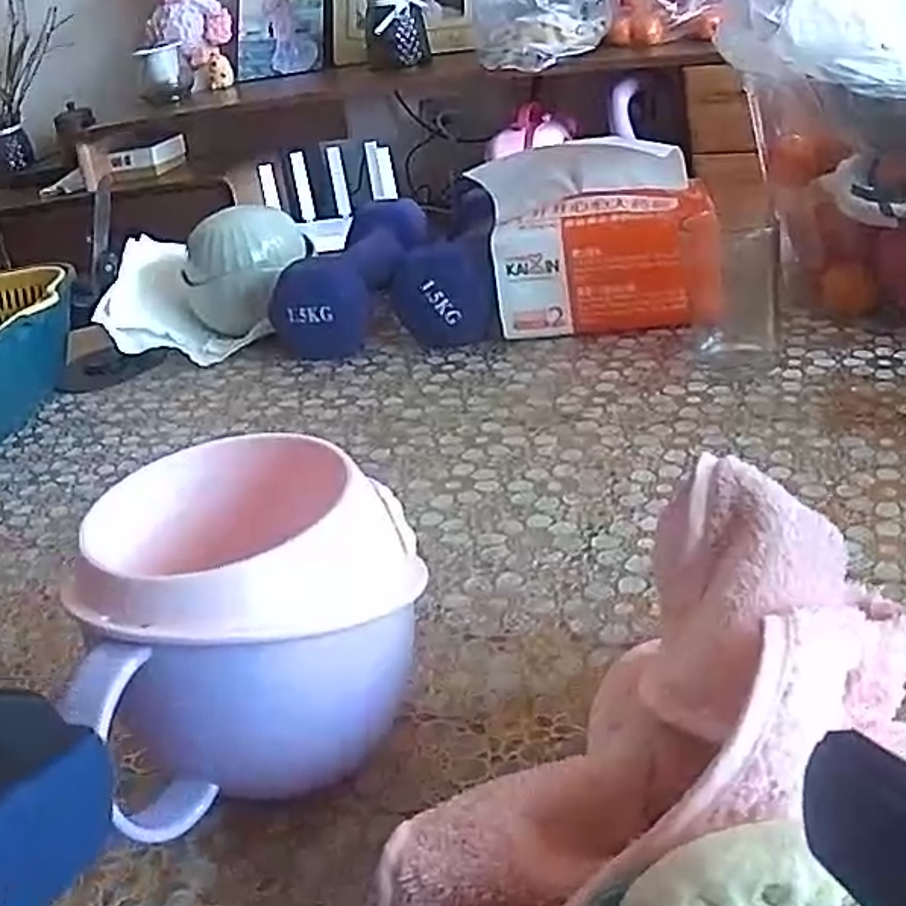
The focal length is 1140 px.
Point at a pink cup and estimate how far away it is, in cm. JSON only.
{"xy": [246, 581], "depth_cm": 28.6}
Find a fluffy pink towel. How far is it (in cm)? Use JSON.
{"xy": [770, 657], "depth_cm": 24.5}
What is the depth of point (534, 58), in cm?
170.3
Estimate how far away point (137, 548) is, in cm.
32.7
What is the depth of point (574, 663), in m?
0.39
